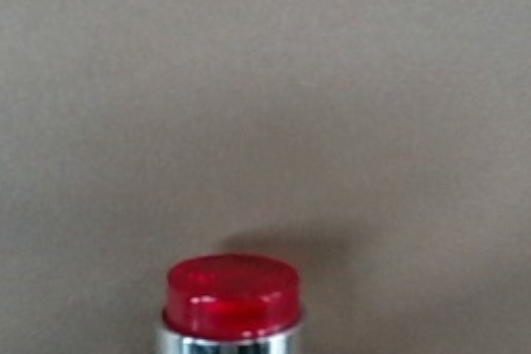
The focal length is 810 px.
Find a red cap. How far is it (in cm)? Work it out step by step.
Position in the image: (228, 296)
Endpoints: (167, 297), (298, 297)
Size in pixels = 298 − 167 = 131 px
Real size ≈ 2.2 cm
Depth = focal length × real size / size in pixels = 810 × 2.2 / 131 = 13.6 cm
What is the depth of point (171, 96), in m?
0.146
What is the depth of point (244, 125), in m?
0.147
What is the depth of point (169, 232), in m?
0.152
